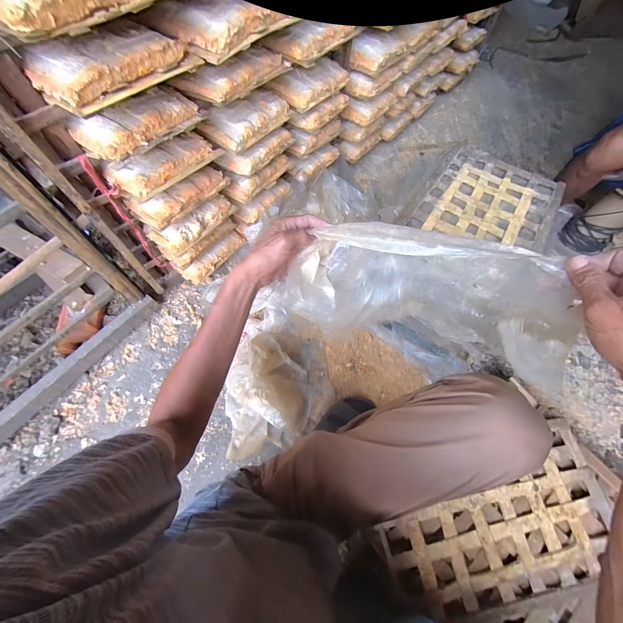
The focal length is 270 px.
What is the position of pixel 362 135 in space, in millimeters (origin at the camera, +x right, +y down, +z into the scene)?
(193, -672, 1022)

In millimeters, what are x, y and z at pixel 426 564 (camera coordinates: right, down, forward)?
(237, 524, 555)

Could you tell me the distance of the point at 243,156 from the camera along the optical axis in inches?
27.42

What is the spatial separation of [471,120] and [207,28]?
1.442 meters

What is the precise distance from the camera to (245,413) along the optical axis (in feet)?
2.405

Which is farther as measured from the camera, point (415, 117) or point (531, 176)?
point (415, 117)

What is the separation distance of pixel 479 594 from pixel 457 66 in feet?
6.345

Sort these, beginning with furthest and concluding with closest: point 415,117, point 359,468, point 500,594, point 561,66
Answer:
1. point 561,66
2. point 415,117
3. point 500,594
4. point 359,468

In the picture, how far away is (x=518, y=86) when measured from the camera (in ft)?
5.138

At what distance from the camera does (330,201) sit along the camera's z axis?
0.956m

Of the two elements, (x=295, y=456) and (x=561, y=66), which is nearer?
(x=295, y=456)

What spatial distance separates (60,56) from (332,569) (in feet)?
2.596

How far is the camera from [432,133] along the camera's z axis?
1.316 m

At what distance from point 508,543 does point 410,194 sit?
0.828 m

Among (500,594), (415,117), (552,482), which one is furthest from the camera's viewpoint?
(415,117)

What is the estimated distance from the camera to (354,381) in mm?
787

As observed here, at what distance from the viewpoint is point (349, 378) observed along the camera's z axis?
31.17 inches

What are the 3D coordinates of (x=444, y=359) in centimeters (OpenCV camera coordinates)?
(34.6, 12.5, 69.7)

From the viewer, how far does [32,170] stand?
0.446 meters

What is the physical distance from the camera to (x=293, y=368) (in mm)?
774

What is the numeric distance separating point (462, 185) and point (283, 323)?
0.641 m

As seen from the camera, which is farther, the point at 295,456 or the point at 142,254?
the point at 142,254

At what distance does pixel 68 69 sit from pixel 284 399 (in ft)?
2.428
